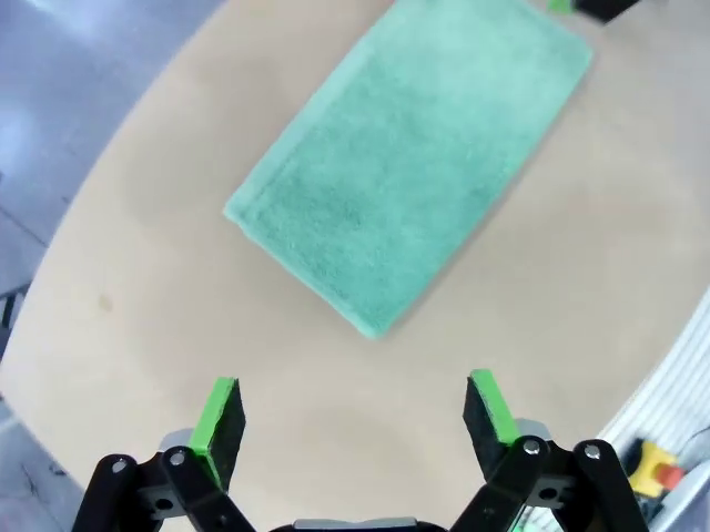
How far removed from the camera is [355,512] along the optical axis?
37.8 cm

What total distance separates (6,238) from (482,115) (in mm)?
1857

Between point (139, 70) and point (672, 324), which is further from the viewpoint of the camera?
point (139, 70)

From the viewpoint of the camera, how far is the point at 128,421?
0.375 meters

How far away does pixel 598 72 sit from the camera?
1.040 feet

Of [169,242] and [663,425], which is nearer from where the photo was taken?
[169,242]

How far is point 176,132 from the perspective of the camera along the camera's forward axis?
0.338 m

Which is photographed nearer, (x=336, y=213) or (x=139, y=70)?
(x=336, y=213)

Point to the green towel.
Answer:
(415, 150)

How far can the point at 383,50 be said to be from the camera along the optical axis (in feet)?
1.058

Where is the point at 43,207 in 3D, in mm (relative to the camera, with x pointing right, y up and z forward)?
(-1223, 260, 1246)

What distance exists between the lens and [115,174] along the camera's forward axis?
345mm

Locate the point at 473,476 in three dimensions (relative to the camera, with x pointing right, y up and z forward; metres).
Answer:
(0.124, -0.210, 0.369)

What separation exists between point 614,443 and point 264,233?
600 millimetres

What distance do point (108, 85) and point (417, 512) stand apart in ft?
5.213

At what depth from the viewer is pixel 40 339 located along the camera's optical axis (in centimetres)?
36.9

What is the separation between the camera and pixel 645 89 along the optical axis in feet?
1.038

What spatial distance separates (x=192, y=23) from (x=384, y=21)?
121.9 centimetres
